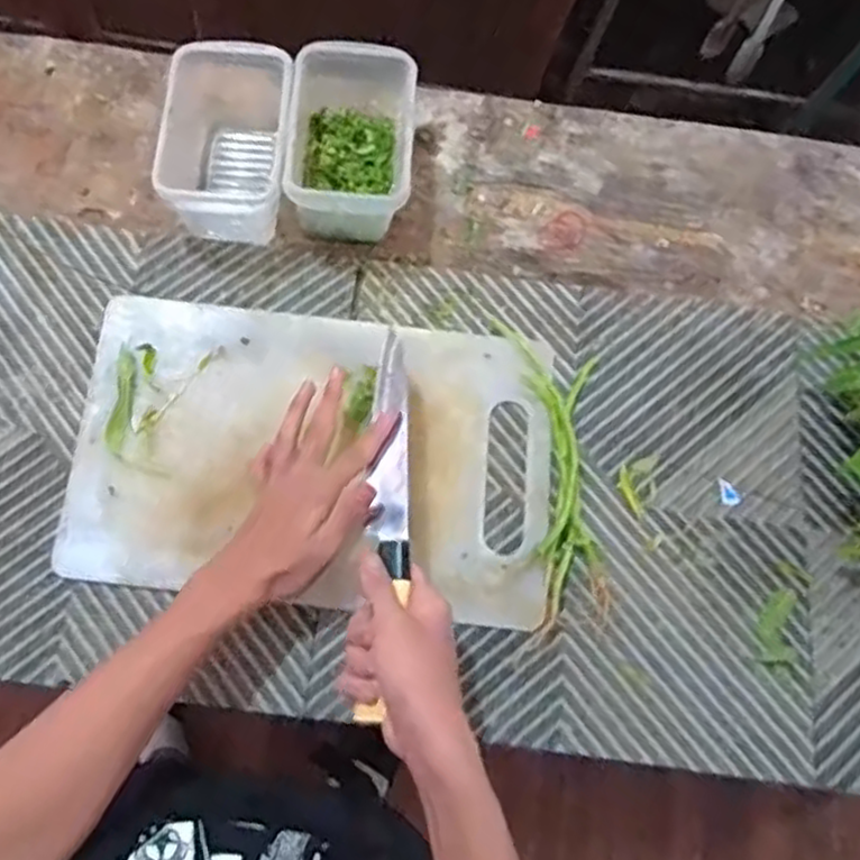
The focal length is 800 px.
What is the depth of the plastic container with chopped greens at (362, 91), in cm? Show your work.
Edge pixels: (361, 42), (344, 241)
Real span ≈ 18.1 cm
Apparent span = sqrt((361 - 344)^2 + (241 - 42)^2) = 200 px
Distance = focal length * real span / apparent span = 800 * 18.1 / 200 = 72.4 cm
